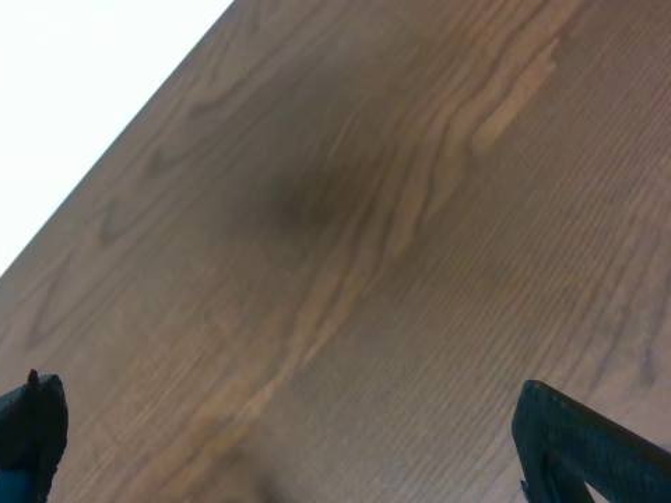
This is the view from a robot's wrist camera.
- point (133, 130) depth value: 0.503 metres
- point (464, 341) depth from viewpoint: 0.343 metres
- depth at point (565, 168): 0.361 metres
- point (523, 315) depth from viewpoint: 0.338 metres
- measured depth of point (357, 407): 0.348 metres
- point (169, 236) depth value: 0.443 metres
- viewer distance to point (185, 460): 0.370 metres
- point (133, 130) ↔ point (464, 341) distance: 0.420 metres
